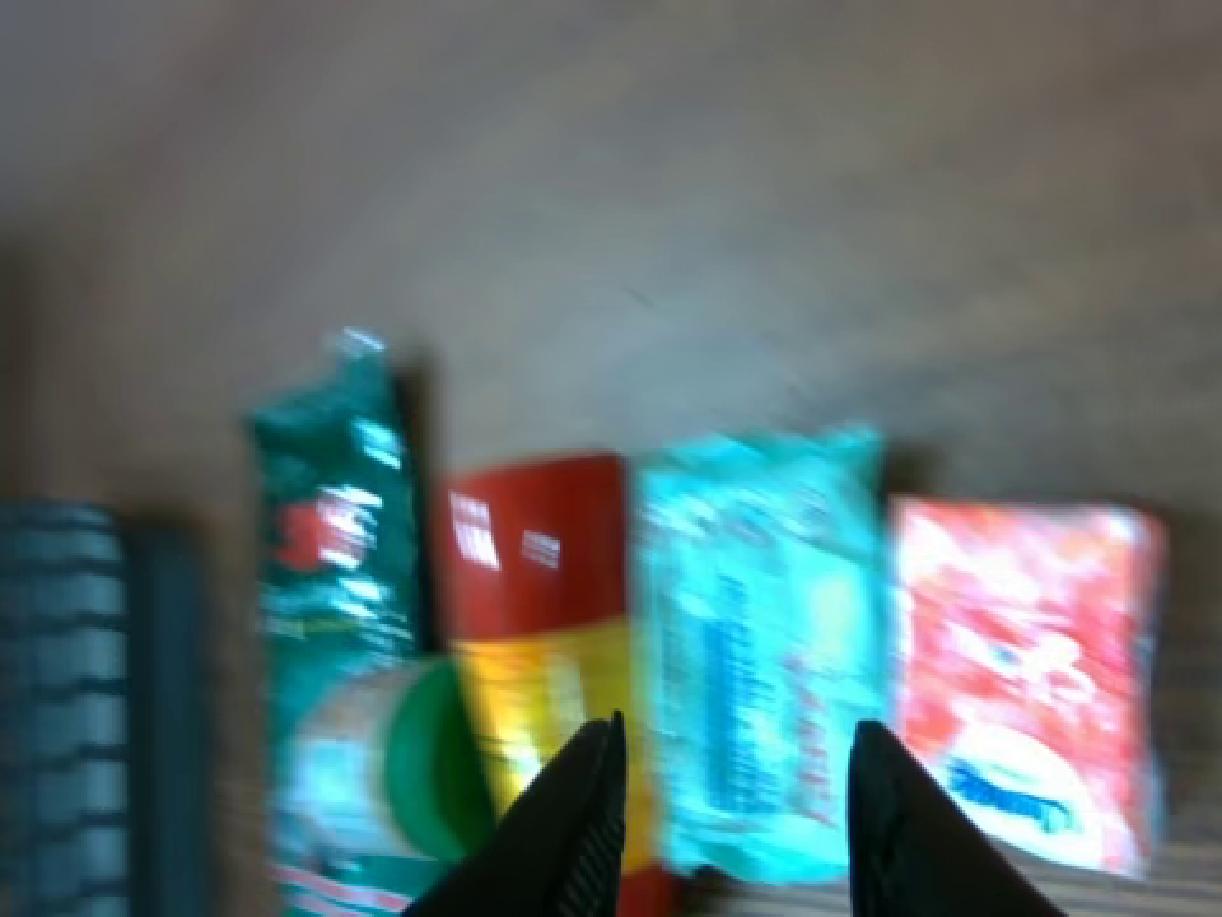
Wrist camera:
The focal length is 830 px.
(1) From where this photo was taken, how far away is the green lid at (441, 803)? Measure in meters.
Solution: The distance from the camera to the green lid at (441, 803) is 0.240m.
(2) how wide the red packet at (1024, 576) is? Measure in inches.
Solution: The width across the red packet at (1024, 576) works out to 2.0in.
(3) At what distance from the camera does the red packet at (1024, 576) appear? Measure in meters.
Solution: From the lens, the red packet at (1024, 576) is about 0.172m away.
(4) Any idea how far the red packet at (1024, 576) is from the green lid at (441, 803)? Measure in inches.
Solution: As the crow flies, the red packet at (1024, 576) to the green lid at (441, 803) is 7.0in.
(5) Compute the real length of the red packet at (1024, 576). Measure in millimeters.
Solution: A ruler laid along the red packet at (1024, 576) would read about 72mm.
